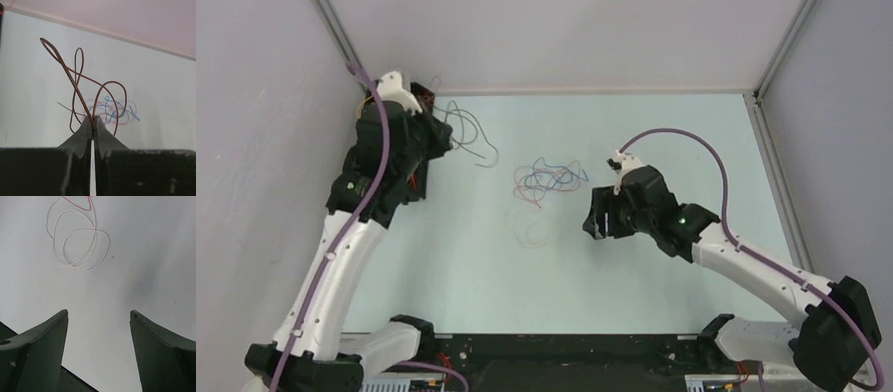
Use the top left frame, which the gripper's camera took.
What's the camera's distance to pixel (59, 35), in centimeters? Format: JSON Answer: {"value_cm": 55.4}
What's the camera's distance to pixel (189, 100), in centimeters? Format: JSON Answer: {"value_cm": 71.1}
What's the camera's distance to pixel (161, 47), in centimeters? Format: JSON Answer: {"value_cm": 74.8}
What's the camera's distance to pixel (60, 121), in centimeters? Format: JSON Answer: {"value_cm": 46.2}
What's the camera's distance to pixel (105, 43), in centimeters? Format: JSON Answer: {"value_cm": 62.5}
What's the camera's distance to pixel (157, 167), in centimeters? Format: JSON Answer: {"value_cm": 3.2}
